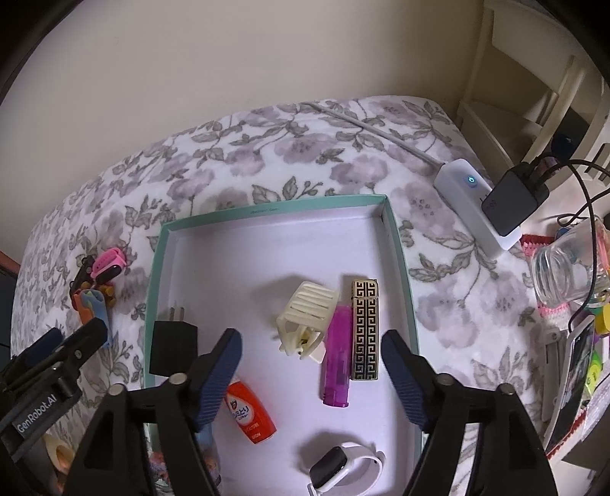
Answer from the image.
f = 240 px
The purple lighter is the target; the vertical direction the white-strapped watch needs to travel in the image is up.
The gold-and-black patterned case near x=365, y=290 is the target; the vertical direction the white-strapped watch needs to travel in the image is up.
